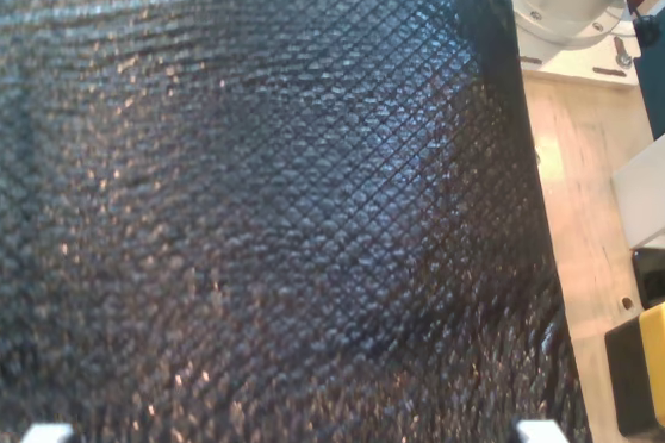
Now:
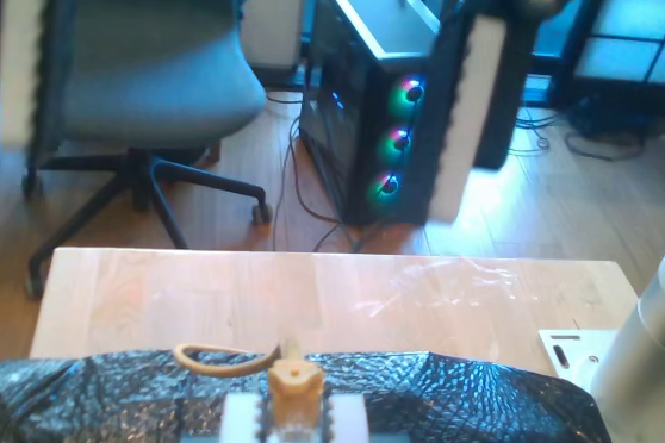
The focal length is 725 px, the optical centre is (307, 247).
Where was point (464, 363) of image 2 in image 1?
out of view
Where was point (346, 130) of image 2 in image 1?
out of view
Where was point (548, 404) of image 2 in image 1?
out of view
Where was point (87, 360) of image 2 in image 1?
out of view
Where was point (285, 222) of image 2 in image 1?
out of view
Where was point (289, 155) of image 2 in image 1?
out of view
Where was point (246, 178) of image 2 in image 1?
out of view
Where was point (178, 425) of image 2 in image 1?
out of view
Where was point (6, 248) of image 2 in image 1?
out of view
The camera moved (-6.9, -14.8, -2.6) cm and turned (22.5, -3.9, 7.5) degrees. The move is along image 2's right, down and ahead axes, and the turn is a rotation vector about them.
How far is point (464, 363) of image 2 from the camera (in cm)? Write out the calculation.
Same point in image 1: out of view, so can't triangulate
Depth by eye ≈ 59.1 cm
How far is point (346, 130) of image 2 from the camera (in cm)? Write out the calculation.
Same point in image 1: out of view, so can't triangulate
Depth by eye ≈ 190.9 cm
